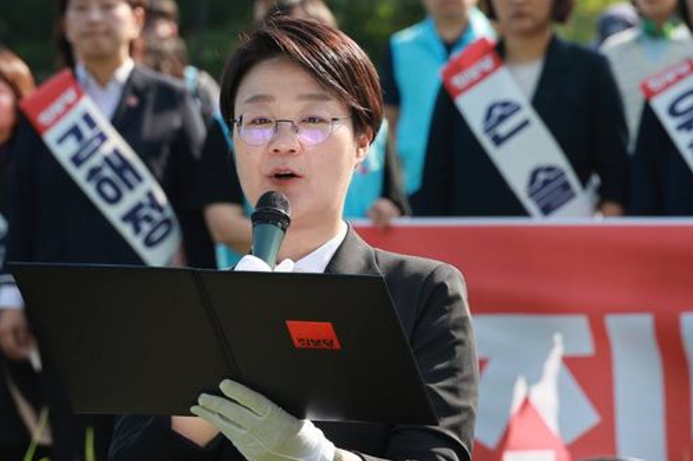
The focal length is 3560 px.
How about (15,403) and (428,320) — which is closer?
(428,320)

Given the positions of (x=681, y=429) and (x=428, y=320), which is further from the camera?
(x=681, y=429)

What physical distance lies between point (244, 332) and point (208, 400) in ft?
0.64

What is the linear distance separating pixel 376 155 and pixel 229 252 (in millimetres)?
749

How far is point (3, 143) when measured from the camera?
1493 cm

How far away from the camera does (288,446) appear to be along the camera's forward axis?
595cm

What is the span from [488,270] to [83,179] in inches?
62.8

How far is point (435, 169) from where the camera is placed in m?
14.1

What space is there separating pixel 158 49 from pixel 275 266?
10.4 meters

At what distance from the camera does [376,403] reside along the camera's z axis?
19.7 feet

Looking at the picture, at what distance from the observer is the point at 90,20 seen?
544 inches

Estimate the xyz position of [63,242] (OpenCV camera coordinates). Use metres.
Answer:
(-1.08, 0.05, 13.63)

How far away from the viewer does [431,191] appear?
14060 millimetres

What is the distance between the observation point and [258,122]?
682 cm

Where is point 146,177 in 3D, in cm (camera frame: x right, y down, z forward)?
(-77, -20, 1362)

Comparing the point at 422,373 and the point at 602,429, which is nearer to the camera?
the point at 422,373

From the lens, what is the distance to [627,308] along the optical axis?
1348 cm

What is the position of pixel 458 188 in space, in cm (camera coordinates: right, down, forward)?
(44, -16, 1408)

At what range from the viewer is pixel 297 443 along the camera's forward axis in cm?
596

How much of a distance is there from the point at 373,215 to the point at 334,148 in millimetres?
6984

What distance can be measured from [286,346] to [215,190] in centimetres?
777
